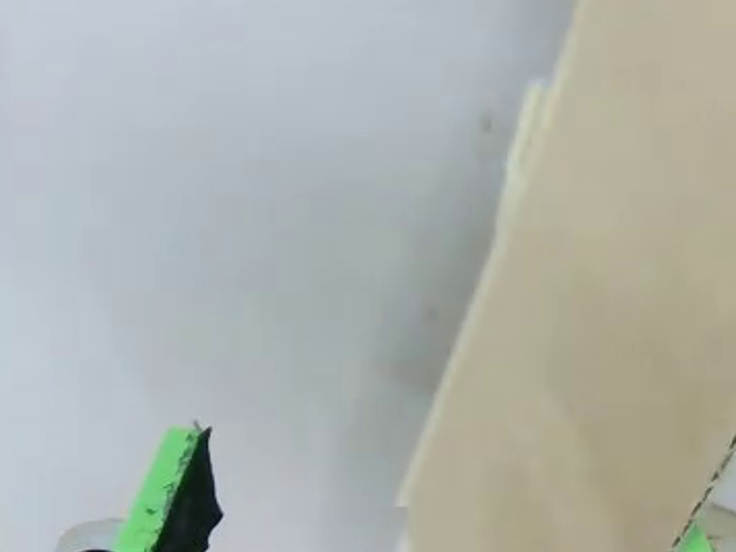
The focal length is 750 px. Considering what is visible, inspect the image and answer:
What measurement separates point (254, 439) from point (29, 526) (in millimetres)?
219

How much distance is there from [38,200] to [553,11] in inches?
11.63

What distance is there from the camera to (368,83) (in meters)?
0.32

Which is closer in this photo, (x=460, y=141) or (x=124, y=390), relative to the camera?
(x=460, y=141)

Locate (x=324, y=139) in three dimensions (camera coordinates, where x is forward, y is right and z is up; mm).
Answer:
(332, -20, 62)

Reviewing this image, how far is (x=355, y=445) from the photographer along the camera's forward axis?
0.36m

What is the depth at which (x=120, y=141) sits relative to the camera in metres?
0.37

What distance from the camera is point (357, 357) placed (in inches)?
13.86

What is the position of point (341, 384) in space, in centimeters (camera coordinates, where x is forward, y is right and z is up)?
(35.8, -1.3, -5.2)

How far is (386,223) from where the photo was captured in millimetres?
332

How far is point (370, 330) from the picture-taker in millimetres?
346

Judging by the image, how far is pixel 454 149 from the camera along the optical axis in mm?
314

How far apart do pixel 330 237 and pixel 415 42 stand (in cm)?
9.6

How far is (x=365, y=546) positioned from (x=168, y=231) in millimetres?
193

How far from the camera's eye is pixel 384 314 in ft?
1.12

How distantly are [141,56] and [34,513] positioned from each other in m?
0.32

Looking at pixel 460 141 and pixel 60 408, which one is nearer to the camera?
pixel 460 141

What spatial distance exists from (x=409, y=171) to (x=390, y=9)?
72 millimetres

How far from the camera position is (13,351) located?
1.428 ft

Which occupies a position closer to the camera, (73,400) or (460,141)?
(460,141)

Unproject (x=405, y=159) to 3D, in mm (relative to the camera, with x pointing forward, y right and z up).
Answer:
(322, 16, 50)
